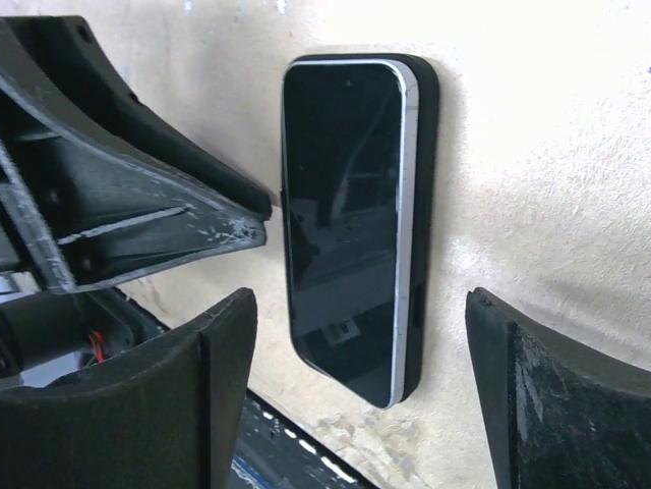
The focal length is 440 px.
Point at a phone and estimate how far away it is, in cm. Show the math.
Position in the image: (344, 204)
Endpoints: (360, 54), (360, 397)
Apparent span = 397 - 54 = 343 px
True span ≈ 14.9 cm
Distance from the camera = focal length · true span / apparent span = 440 · 14.9 / 343 = 19.1 cm
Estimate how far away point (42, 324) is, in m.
0.373
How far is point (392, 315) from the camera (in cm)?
18.4
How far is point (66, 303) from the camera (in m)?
0.393
